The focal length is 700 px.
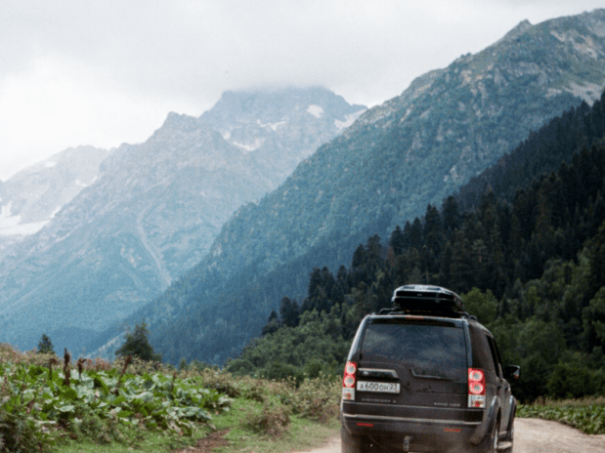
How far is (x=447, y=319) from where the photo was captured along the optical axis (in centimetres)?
1161

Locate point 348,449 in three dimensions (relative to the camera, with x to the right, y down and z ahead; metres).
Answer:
(0.76, 3.74, 11.77)

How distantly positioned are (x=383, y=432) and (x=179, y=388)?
742 cm

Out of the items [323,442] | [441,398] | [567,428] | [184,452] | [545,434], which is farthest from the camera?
[567,428]

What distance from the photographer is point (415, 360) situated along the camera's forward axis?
37.4 ft

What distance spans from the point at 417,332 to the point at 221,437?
612 cm

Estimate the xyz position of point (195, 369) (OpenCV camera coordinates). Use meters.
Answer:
(-3.75, 5.04, 24.31)

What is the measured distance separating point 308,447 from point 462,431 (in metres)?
6.46

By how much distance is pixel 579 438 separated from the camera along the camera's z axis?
2052 cm

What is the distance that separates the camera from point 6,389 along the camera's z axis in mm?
9988

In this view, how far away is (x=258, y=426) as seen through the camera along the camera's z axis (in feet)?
55.5

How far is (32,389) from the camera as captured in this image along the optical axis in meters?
11.9

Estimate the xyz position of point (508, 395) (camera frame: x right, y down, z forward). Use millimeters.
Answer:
(4125, 3414, 14349)

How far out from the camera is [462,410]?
1109cm

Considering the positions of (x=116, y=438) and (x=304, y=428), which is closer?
(x=116, y=438)

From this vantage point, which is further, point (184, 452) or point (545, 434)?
point (545, 434)

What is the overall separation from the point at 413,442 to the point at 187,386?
324 inches

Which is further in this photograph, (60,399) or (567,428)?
(567,428)

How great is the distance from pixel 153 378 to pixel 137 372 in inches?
121

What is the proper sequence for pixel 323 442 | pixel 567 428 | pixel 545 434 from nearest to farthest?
1. pixel 323 442
2. pixel 545 434
3. pixel 567 428

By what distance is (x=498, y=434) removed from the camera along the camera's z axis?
12.7m

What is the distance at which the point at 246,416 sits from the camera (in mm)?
18216

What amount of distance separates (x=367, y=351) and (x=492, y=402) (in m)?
2.23
